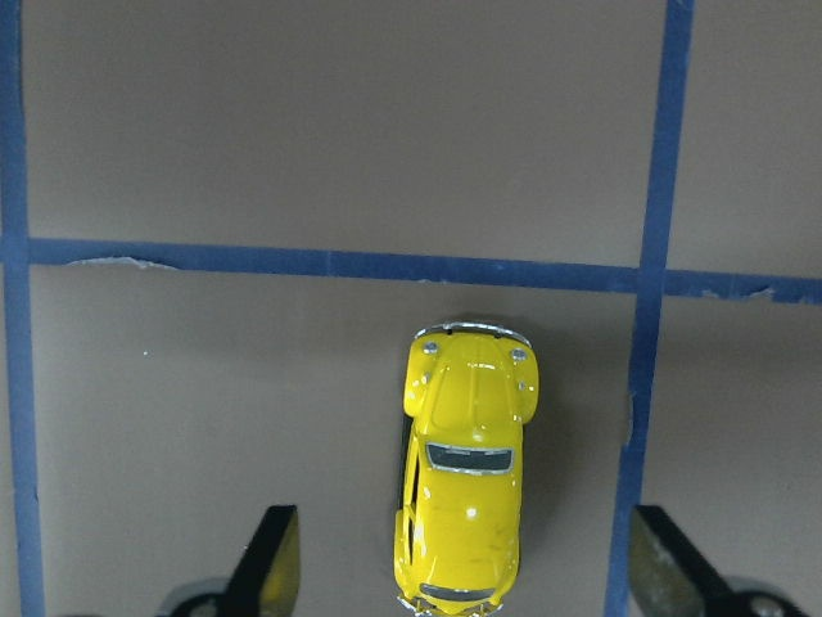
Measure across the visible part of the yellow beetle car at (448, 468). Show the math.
Actual size ≈ 4.1 cm
Endpoints: (405, 465), (521, 474)
Apparent size = sqrt((521 - 405)^2 + (474 - 465)^2) = 116 px
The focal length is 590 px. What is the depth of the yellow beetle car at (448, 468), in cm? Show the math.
Depth = focal length * actual size / apparent size = 590 * 4.1 / 116 = 20.9 cm
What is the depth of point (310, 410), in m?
0.230
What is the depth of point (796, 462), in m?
0.234
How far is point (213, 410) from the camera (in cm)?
23.0
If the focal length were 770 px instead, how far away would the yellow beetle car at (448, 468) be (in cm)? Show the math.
Depth = focal length * actual size / apparent size = 770 * 4.1 / 116 = 27.2 cm
